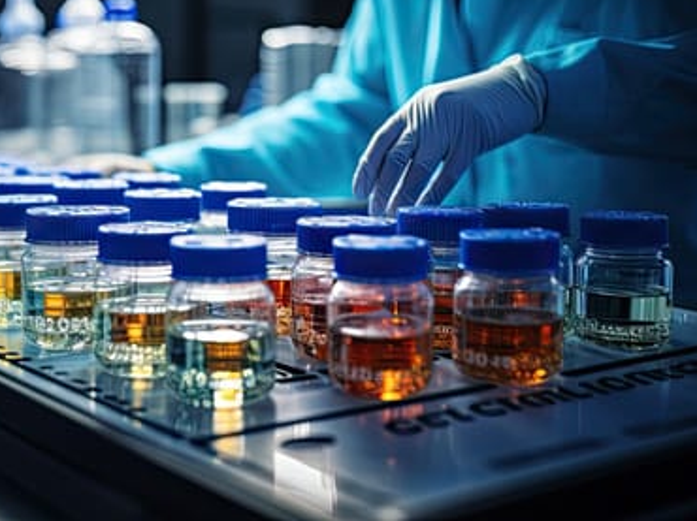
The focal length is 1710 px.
1. Figure out the length of the glass vial at 219,320.
A. 0.18 m B. 0.12 m C. 0.08 m D. 0.05 m
B. 0.12 m
2. Which object lies further away from the lens, the blue latex glove at 447,134 or the laboratory bottle at 87,70?
A. the laboratory bottle B. the blue latex glove
A. the laboratory bottle
3. Checking: how far is the glass vial at 219,320 from my camera right now?
A. 8.68 m B. 4.47 m C. 1.18 m D. 2.30 m
C. 1.18 m
4. How far is the laboratory bottle at 87,70 to the bottle with white cap at 10,70?
A. 0.09 m B. 0.37 m C. 0.18 m D. 0.04 m
C. 0.18 m
